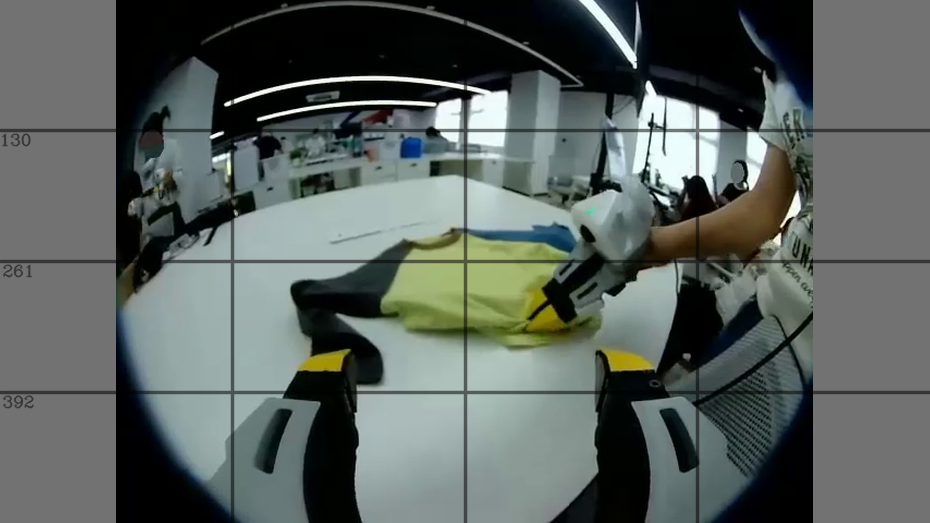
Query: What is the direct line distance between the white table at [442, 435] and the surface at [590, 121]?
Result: 17.8 feet.
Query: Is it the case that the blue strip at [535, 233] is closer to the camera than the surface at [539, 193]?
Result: Yes.
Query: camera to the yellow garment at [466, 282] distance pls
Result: 1.2 feet.
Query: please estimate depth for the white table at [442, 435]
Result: 0.5 feet.
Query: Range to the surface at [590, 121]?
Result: 12.8 feet.
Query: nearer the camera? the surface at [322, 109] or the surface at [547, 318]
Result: The surface at [547, 318].
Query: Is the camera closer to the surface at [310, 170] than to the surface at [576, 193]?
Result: Yes.
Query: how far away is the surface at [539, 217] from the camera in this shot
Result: 2.2 feet.
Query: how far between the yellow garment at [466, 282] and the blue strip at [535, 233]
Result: 0.9 feet.
